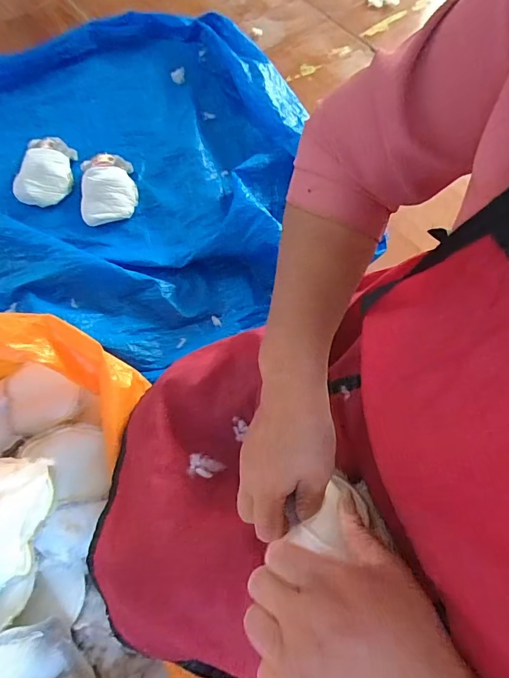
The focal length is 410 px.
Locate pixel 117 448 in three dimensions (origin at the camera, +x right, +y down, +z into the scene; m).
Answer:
(-0.178, 0.143, 0.527)

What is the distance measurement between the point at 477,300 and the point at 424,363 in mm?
45

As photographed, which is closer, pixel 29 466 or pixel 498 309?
pixel 498 309

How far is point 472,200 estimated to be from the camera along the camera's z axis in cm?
21.9

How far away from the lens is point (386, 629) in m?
0.225

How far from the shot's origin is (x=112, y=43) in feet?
3.379

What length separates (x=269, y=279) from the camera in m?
0.880

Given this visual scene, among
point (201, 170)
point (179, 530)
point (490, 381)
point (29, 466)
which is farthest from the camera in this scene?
point (201, 170)

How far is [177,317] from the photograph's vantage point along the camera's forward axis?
2.861 ft

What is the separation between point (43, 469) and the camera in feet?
1.699

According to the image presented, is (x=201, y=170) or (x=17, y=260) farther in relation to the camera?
(x=201, y=170)

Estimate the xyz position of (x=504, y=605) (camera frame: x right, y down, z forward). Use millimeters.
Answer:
(120, 127, 194)

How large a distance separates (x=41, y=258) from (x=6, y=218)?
0.506ft

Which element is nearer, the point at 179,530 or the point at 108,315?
the point at 179,530

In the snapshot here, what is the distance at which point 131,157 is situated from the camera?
1014 mm

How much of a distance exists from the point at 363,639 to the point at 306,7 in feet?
5.216

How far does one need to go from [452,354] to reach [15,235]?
0.958 meters

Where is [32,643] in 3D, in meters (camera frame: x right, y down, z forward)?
(-0.248, 0.341, 0.451)

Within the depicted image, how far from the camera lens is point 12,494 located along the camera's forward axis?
0.489 m

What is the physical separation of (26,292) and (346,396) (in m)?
0.747

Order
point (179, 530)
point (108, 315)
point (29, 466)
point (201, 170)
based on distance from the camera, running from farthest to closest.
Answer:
point (201, 170) → point (108, 315) → point (29, 466) → point (179, 530)

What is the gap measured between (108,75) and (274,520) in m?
1.157

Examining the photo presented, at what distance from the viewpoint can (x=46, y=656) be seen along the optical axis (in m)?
0.454
